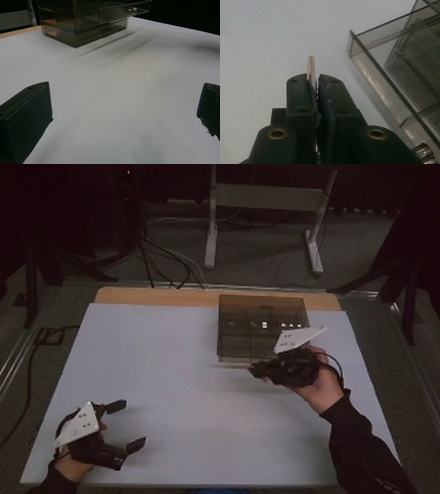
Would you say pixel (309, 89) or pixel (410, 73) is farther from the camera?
pixel (410, 73)
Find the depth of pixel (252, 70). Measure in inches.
11.3 inches
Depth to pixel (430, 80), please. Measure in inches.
9.7 inches
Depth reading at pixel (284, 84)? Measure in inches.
11.0 inches
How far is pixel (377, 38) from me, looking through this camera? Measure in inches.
8.5 inches
